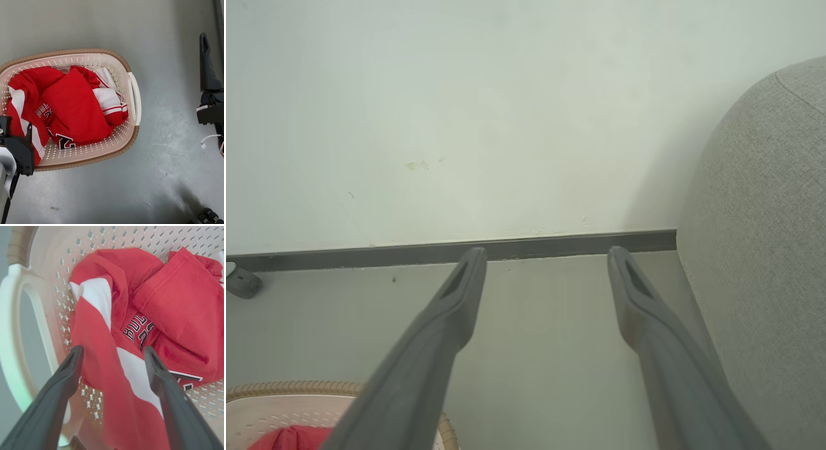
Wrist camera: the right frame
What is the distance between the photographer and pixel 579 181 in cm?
44.4

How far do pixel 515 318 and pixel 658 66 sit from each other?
38.9cm

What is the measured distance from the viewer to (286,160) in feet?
1.575

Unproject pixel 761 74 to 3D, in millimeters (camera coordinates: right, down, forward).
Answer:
(257, -166, 317)

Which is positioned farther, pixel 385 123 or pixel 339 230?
pixel 339 230

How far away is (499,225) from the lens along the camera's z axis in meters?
0.523

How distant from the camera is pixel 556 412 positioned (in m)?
0.366

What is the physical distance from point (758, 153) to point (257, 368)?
0.731 meters

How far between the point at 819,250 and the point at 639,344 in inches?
6.65

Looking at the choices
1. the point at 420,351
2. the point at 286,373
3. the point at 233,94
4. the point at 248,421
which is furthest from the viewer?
the point at 286,373

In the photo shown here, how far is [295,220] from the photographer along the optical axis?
22.37 inches

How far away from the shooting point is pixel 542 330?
0.455 metres

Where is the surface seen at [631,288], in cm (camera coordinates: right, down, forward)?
(2.9, 1.8, 8.2)

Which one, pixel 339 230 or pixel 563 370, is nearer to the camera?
pixel 563 370

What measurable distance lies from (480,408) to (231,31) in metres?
0.529

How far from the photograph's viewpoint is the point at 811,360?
0.156 meters

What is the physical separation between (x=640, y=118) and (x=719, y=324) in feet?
0.832

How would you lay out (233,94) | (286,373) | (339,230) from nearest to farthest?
(233,94) → (286,373) → (339,230)

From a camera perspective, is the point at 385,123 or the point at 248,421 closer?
the point at 248,421

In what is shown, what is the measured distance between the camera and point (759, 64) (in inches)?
12.22

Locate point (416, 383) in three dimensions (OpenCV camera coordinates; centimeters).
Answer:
(-2.3, 3.3, 6.3)

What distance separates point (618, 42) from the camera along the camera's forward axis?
0.322 m
